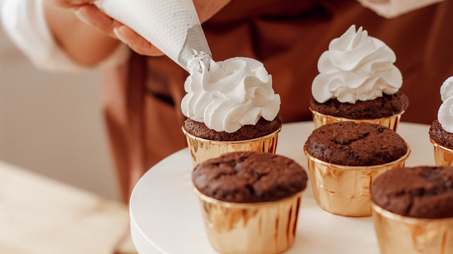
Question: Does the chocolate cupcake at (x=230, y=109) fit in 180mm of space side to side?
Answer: yes

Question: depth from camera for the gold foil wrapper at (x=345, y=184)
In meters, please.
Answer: roughly 0.462m

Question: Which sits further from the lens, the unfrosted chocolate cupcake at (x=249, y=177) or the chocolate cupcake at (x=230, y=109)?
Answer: the chocolate cupcake

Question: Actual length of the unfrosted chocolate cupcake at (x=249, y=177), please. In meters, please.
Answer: roughly 0.066m

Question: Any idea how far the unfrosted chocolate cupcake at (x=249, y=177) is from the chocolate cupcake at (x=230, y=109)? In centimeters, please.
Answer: roughly 7.7cm

